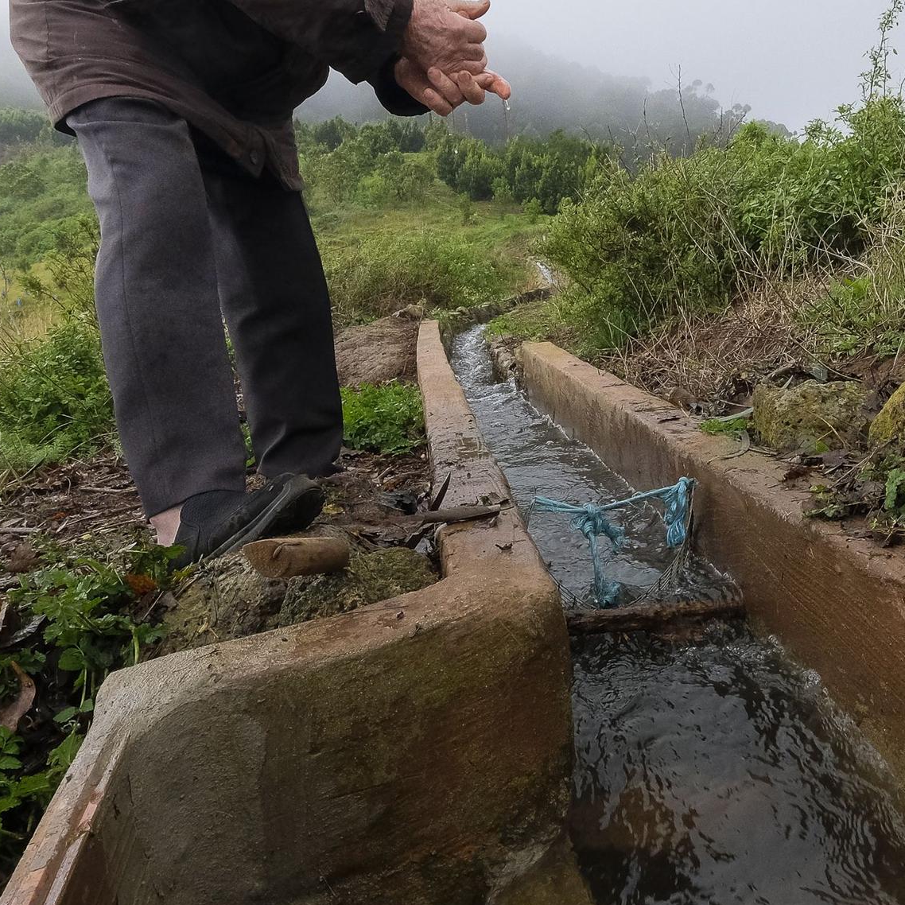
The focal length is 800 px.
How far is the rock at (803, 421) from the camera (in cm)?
209.2
